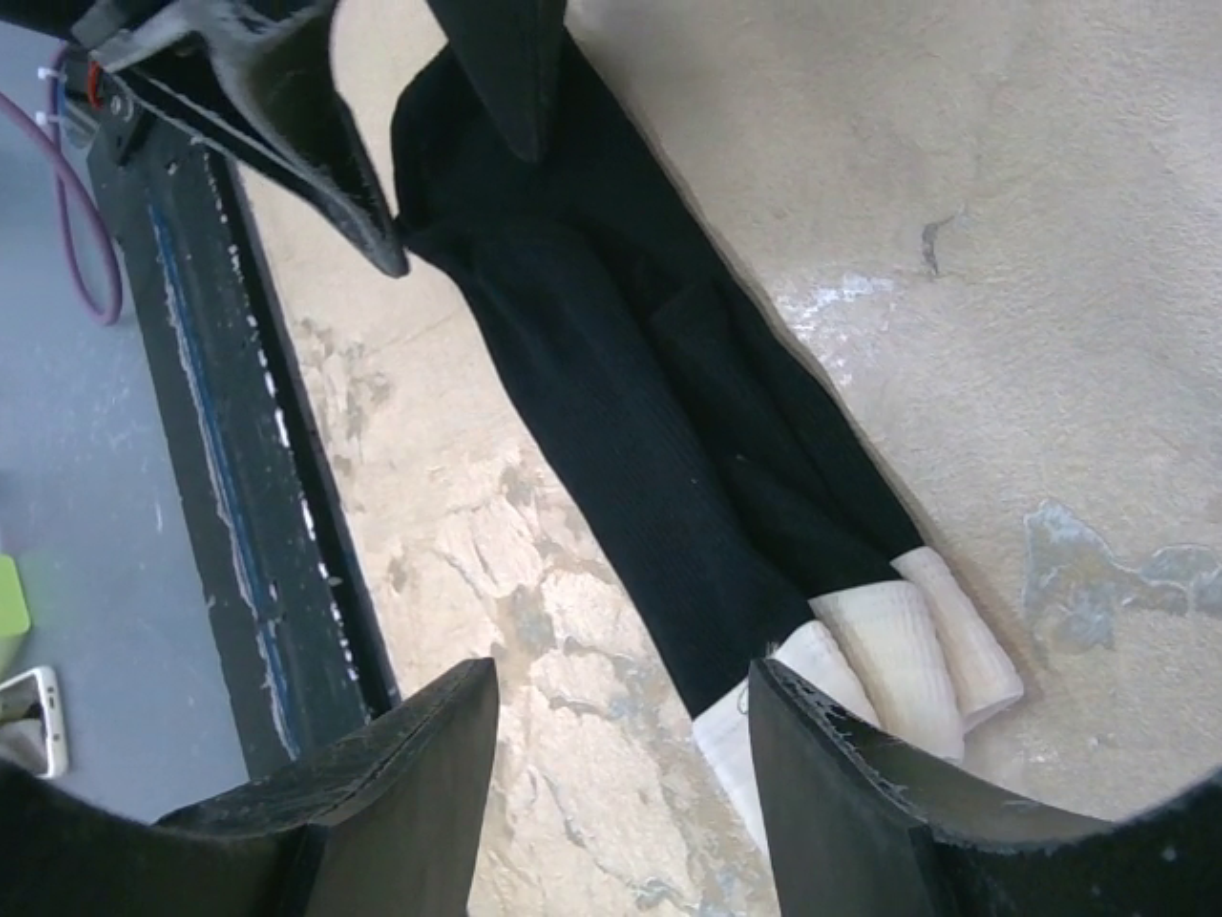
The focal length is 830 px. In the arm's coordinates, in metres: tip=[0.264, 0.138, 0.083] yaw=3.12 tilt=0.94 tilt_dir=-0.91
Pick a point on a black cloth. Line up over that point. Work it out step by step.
Black cloth: pixel (707, 457)
Going straight down, the gripper lands at: (787, 611)
Offset right in the picture ≈ -0.024 m
Offset up in the picture ≈ 0.035 m
Picture right, in the arm's axes = (cos(yaw), sin(yaw)) = (cos(3.12), sin(3.12)) = (-1.000, 0.022)
Picture up, in the arm's axes = (-sin(yaw), cos(yaw)) = (-0.022, -1.000)
Move = offset right × picture right + offset up × picture up = -0.024 × (-1.000, 0.022) + 0.035 × (-0.022, -1.000) = (0.023, -0.036) m
Target = tip + move = (0.264, 0.138) + (0.023, -0.036) = (0.287, 0.102) m
Distance to move = √(0.023² + (-0.036)²) = 0.043 m
Lined up to begin with (within 0.02 m)? 0.043 ≥ 0.02, so no
